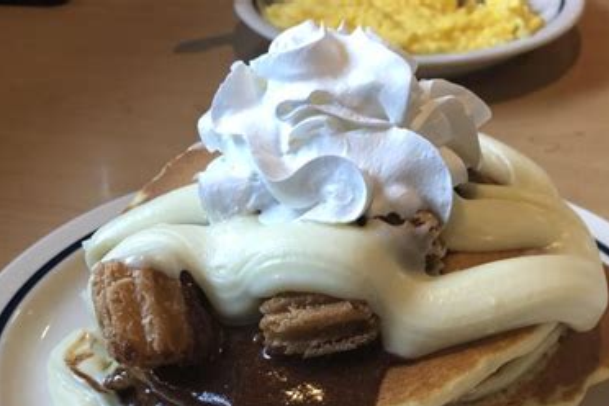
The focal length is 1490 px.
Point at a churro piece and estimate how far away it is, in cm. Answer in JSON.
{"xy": [151, 316], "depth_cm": 34.0}
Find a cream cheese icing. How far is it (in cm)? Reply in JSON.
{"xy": [390, 257], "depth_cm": 34.5}
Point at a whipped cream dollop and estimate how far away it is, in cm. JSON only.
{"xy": [336, 133], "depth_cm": 36.0}
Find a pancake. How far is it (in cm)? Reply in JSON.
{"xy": [441, 387], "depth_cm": 34.0}
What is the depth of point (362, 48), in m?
0.374
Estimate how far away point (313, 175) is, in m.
0.353
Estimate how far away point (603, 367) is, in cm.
37.7
